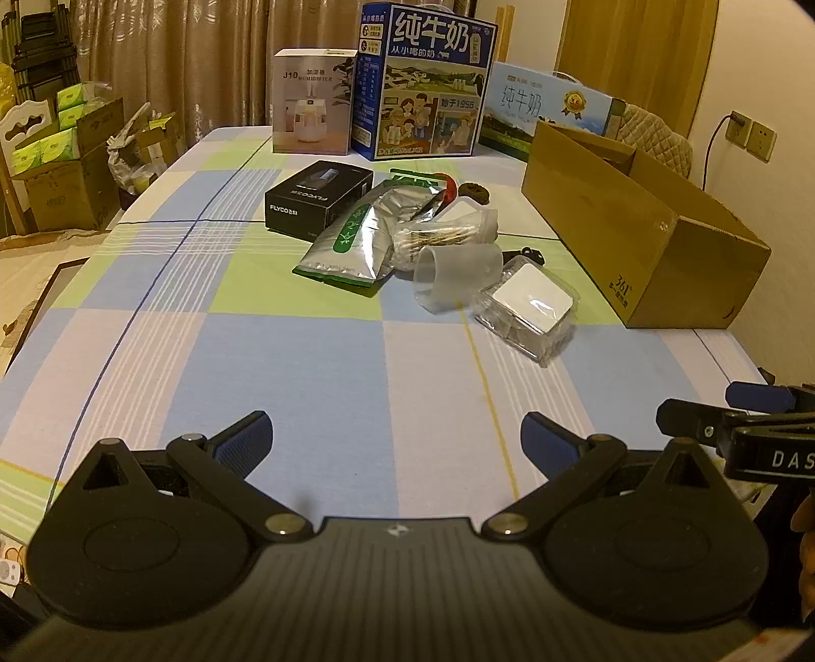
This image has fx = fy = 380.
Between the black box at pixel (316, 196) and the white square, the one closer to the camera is the white square.
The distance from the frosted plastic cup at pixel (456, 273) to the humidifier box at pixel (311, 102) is 17.1 in.
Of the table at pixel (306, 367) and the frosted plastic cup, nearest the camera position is the table.
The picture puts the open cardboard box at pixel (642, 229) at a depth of 11.8 in.
